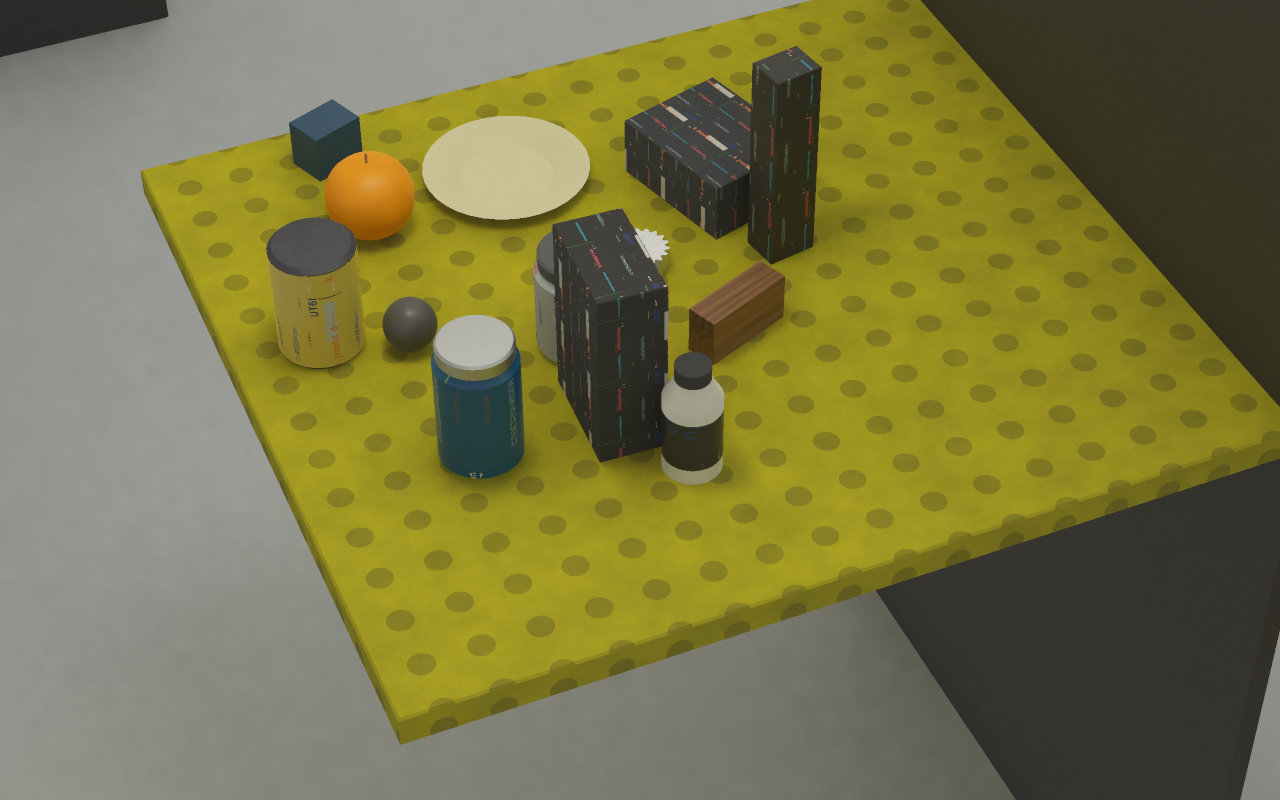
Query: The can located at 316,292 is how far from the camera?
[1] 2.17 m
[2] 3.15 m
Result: [1] 2.17 m
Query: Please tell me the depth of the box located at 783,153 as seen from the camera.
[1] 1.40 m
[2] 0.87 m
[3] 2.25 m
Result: [3] 2.25 m
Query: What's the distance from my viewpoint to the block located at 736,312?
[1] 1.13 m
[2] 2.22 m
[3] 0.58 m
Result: [2] 2.22 m
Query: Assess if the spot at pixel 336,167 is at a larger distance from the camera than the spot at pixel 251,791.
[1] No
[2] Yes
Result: [1] No
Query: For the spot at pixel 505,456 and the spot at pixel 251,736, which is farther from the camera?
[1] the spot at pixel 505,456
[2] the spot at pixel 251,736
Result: [2] the spot at pixel 251,736
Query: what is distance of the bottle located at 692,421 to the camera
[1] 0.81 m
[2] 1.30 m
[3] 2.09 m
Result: [3] 2.09 m
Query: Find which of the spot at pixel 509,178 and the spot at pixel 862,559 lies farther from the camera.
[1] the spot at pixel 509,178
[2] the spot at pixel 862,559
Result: [1] the spot at pixel 509,178
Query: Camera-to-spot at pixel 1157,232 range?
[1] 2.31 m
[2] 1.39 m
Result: [1] 2.31 m
